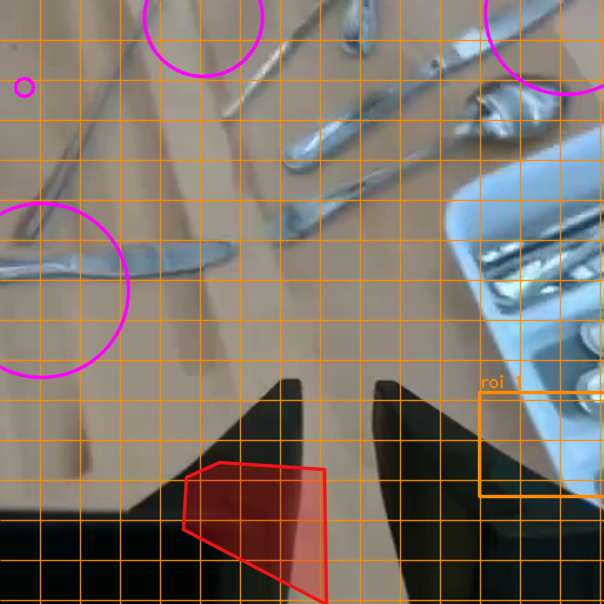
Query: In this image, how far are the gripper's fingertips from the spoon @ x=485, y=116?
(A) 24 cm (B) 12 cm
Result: A
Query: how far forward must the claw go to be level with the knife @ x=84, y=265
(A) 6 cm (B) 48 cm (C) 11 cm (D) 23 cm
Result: D
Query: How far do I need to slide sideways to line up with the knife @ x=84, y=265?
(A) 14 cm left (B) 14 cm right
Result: A
